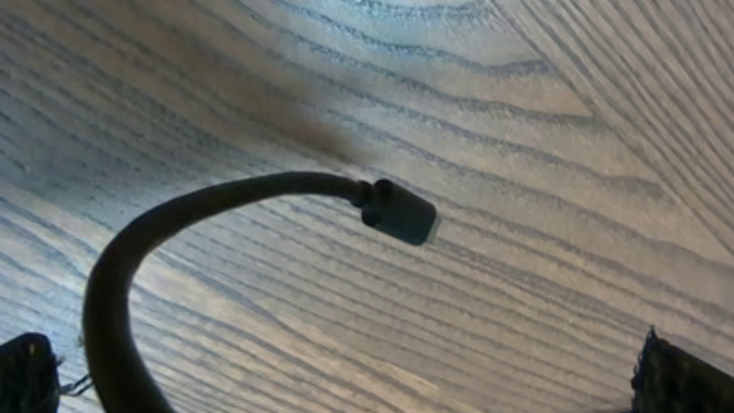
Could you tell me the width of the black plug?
1.6 cm
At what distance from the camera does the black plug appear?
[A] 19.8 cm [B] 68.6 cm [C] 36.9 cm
A
